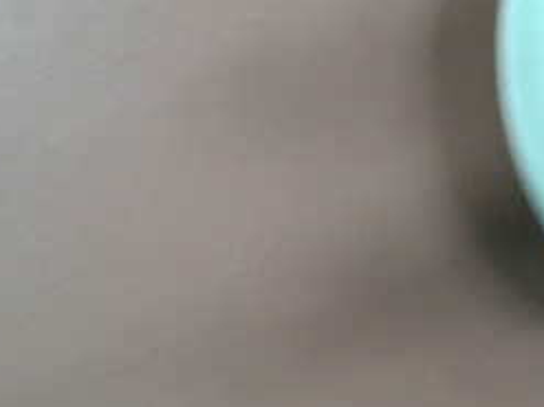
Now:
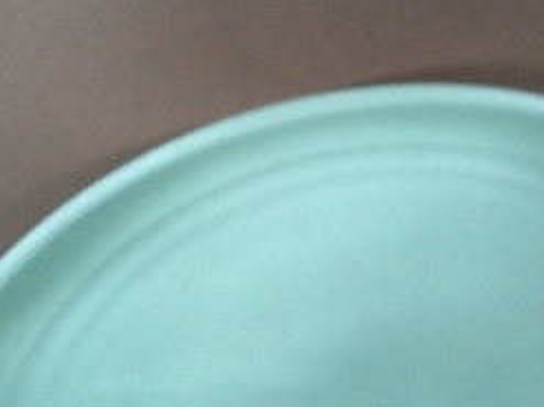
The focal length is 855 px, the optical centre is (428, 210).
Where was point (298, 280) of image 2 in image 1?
out of view
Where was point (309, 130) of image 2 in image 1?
out of view
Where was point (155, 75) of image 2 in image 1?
out of view
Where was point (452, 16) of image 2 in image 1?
out of view
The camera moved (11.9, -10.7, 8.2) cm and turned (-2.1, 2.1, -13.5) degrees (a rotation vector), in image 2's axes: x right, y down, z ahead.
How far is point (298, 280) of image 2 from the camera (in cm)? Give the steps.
In image 1: out of view, so can't triangulate
Depth by eye ≈ 16.9 cm
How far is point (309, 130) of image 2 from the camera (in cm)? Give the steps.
In image 1: out of view, so can't triangulate
Depth by eye ≈ 14.6 cm
